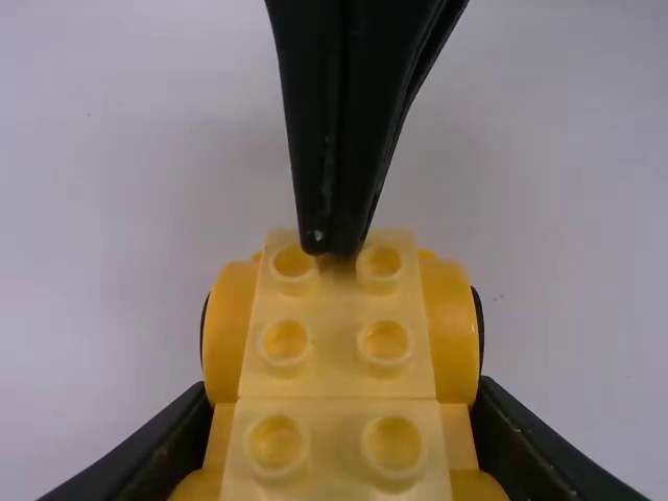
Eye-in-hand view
1. Report the yellow curved block at pixel (446, 289)'s offset above or below the gripper's aim line in the gripper frame. Use m. A rough figure will do.
0.03 metres up
2. Determine the left-right offset of the yellow curved block at pixel (446, 289) from the fingertips. Use m. A rough figure will do.
0.02 metres to the right
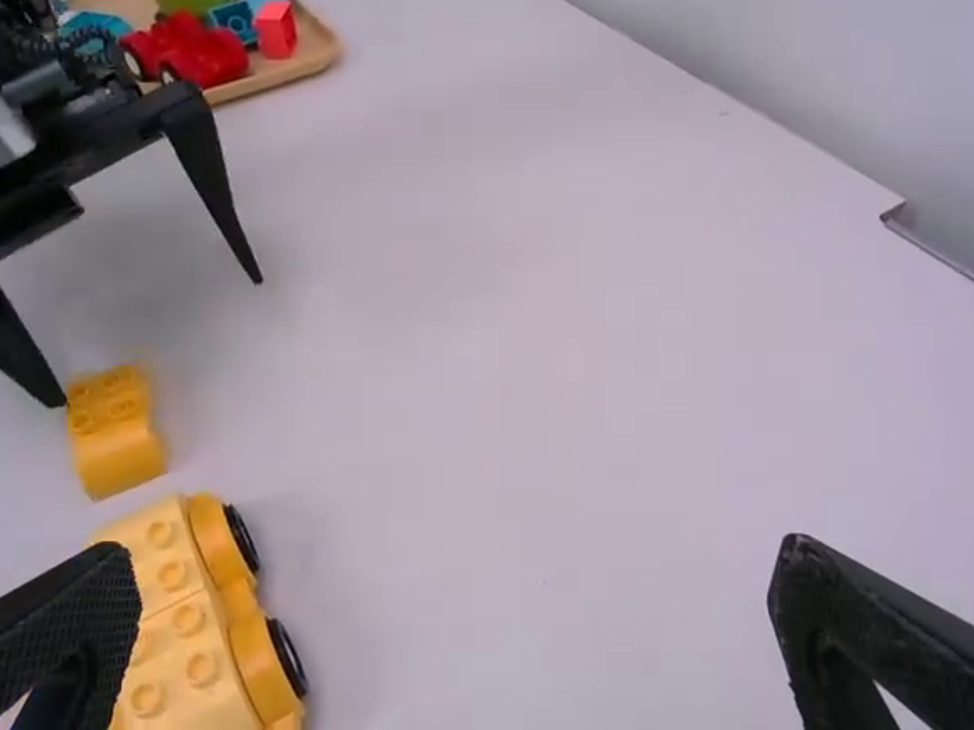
3. Report the paler yellow block at pixel (214, 663)'s offset above or below the gripper's aim line in the gripper frame. Use m. A rough figure will do.
0.10 metres down
4. Determine the left-right offset of the paler yellow block at pixel (214, 663) from the fingertips. Use m. A rough figure will do.
0.07 metres to the left
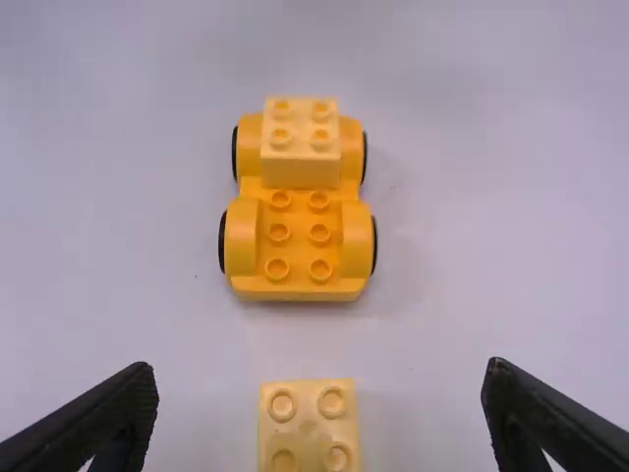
5. Report the paler yellow block at pixel (309, 417)'s offset above or below the gripper's aim line in the gripper frame. Use m. A rough figure will do.
0.03 metres down
